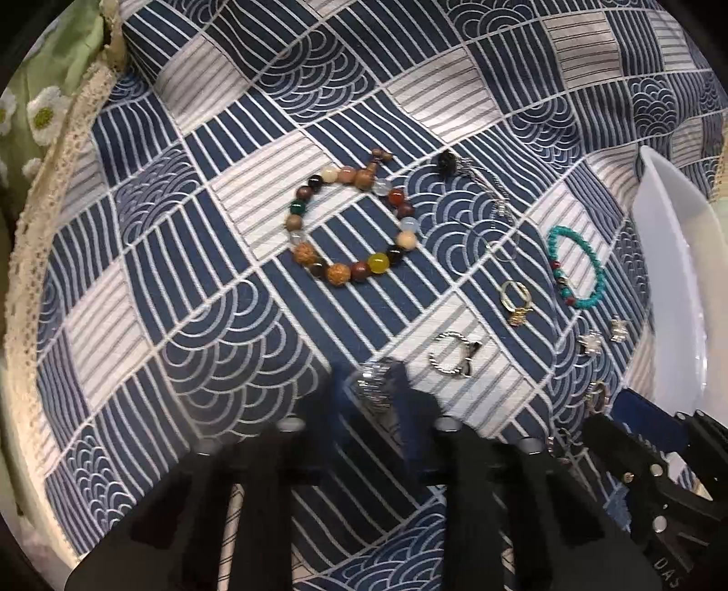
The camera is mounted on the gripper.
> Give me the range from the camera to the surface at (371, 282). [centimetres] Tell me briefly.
The estimated depth of the surface at (371, 282) from the camera is 13.9 cm.
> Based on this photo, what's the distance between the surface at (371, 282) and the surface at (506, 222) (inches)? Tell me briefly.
The estimated distance from the surface at (506, 222) to the surface at (371, 282) is 3.8 in.
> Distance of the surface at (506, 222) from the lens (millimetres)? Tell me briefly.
Looking through the camera, the surface at (506, 222) is about 156 mm away.
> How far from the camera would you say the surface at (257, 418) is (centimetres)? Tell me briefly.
Along the camera's viewing axis, the surface at (257, 418) is 11.7 cm out.
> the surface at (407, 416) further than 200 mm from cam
No.
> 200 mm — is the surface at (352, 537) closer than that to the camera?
Yes.
